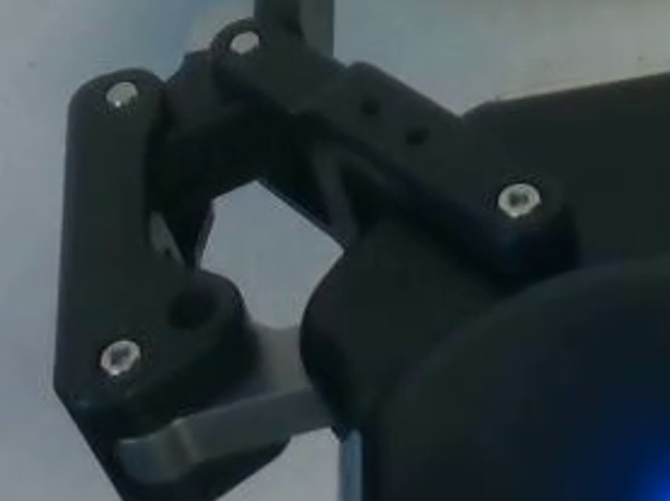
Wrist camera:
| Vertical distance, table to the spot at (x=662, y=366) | 0.164 meters. |
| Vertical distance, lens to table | 0.239 meters. |
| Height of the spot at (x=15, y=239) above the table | 0.000 meters. |
